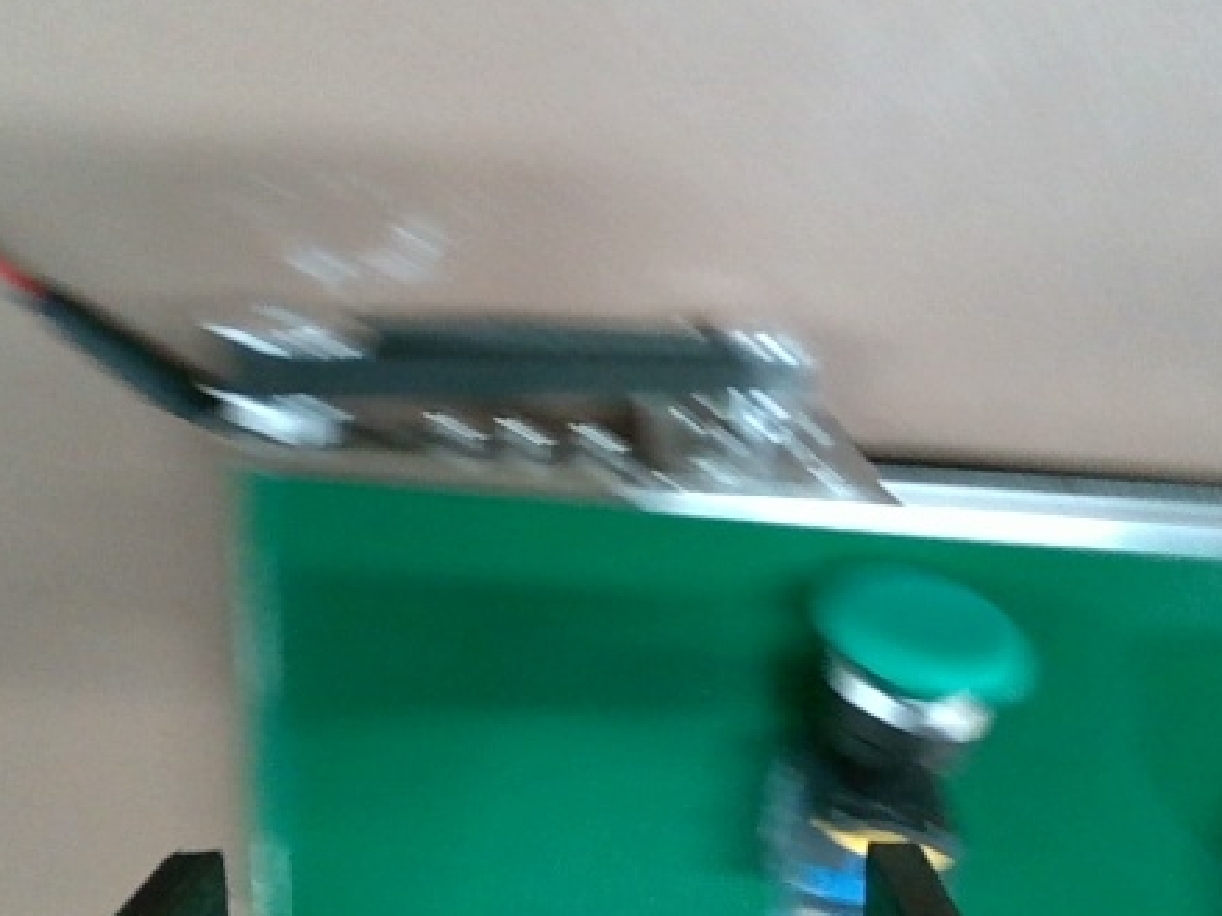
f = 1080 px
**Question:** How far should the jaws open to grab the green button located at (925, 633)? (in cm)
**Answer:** 2.6 centimetres

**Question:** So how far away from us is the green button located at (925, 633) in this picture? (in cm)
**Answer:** 22.2 centimetres

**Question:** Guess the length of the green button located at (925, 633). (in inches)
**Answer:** 1.8 inches

